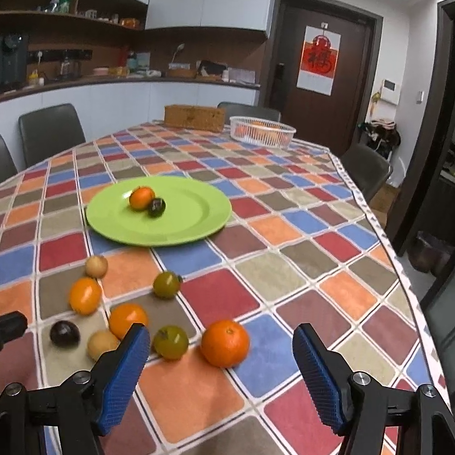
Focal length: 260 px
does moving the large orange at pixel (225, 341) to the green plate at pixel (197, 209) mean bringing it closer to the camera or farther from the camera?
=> farther
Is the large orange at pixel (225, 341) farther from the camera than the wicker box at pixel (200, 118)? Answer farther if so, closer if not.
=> closer
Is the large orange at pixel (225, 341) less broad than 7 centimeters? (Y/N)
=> Y
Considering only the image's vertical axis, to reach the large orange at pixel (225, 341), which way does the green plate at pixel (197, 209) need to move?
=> down
